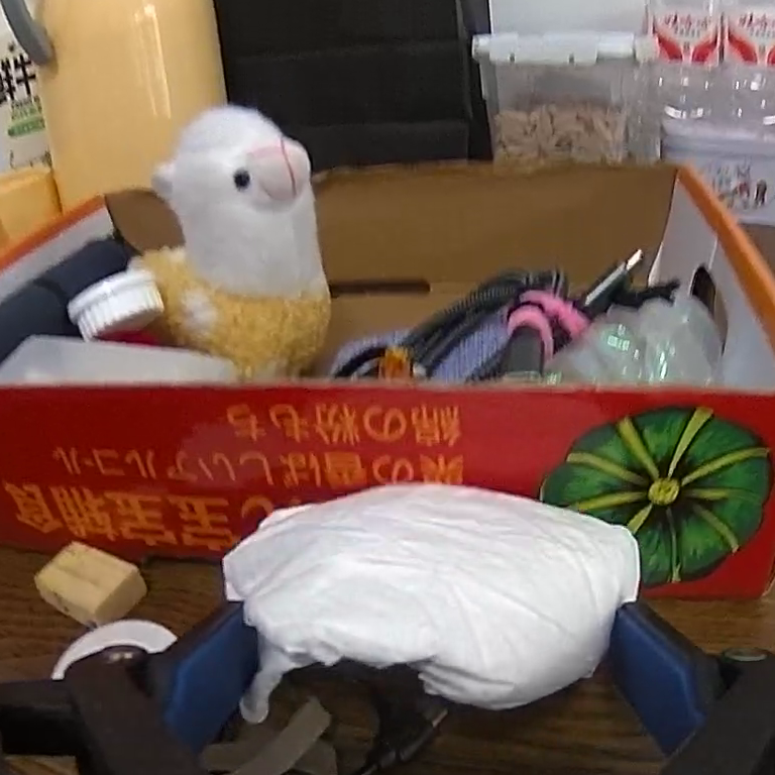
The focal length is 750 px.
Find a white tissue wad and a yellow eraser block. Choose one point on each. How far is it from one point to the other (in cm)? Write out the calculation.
White tissue wad: at (497, 594), depth ≈ 12.7 cm
Yellow eraser block: at (83, 581), depth ≈ 20.6 cm
Difference across the image ≈ 11.8 cm
Depth difference = 20.6 - 12.7 = 7.9 cm
Total distance = √(difference across the image² + depth difference²) = √(11.8² + 7.9²) = 14.2 cm
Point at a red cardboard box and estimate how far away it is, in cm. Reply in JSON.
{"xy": [133, 472], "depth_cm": 20.0}
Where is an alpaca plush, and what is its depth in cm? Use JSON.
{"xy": [245, 286], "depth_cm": 27.9}
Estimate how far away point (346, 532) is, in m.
0.137
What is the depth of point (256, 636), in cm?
12.6
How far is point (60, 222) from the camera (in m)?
0.353
